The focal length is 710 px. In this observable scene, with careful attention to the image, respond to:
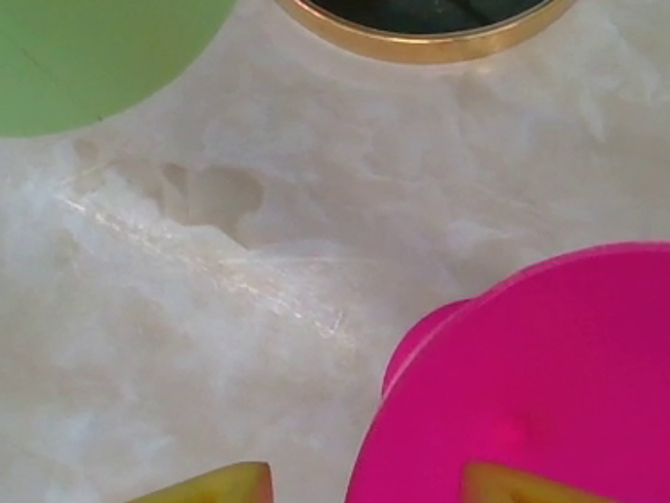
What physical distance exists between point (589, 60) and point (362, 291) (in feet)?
0.40

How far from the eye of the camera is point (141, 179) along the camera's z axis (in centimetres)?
26.9

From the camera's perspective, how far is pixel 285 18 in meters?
0.27

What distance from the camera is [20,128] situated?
11.5 centimetres

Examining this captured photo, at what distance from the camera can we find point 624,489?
0.388 ft

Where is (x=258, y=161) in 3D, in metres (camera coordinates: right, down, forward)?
(-0.028, -0.034, 0.266)

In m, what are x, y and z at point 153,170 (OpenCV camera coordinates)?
(-0.068, -0.031, 0.269)

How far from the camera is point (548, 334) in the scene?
10.6cm

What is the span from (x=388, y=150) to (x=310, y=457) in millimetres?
114

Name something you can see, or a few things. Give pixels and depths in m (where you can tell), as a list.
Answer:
- pink plastic wine glass (652,386)
- marble table (2,330): 0.267 m

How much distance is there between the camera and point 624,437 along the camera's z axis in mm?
116

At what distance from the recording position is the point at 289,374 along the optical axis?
25.7cm

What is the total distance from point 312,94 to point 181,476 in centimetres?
14.7

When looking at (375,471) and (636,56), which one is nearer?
(375,471)

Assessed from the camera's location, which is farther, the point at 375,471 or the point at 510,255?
the point at 510,255

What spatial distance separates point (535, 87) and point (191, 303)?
0.494 ft

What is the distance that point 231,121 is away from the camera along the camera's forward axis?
0.27 metres
